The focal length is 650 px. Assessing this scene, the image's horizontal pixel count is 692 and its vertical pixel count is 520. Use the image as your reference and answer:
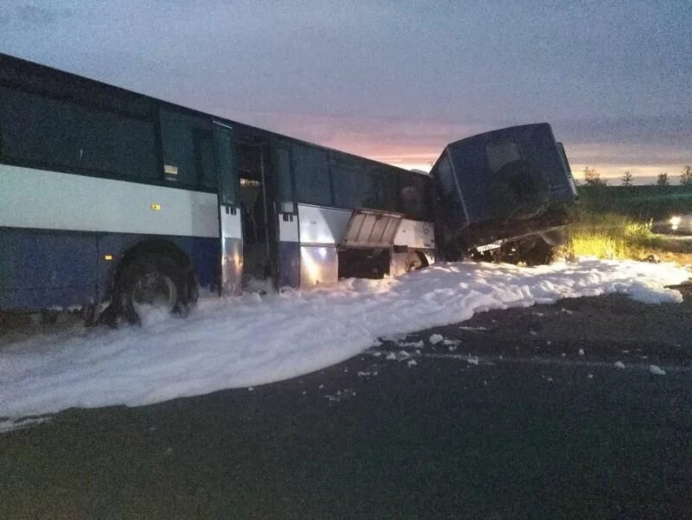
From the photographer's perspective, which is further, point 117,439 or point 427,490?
point 117,439

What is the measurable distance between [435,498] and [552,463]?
92 centimetres

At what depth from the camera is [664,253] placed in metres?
23.3

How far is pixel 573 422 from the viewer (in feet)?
15.8

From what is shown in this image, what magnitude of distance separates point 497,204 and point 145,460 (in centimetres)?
1224

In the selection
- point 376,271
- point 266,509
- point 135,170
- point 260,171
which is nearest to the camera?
point 266,509

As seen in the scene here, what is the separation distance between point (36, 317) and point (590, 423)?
566 cm

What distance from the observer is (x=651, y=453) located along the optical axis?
419 centimetres

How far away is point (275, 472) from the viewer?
3981 mm

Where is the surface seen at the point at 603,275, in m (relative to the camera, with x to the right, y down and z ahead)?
(5.88, 0.35, 14.85)

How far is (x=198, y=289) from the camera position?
924 centimetres

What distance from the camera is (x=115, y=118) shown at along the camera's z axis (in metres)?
8.06

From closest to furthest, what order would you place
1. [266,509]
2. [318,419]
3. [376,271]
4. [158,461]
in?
[266,509] < [158,461] < [318,419] < [376,271]

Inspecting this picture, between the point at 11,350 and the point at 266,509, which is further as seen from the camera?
the point at 11,350

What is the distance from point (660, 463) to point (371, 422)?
1.94 metres

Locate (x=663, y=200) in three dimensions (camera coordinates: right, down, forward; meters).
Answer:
(20.12, -3.77, 41.11)

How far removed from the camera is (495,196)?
49.7 ft

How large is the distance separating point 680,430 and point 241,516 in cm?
317

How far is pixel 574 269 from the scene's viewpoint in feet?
56.3

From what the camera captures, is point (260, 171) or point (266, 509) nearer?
point (266, 509)

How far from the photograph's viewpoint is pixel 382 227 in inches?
566

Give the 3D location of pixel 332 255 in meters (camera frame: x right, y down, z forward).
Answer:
(-0.28, -0.10, 12.89)

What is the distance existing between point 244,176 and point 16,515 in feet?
29.5
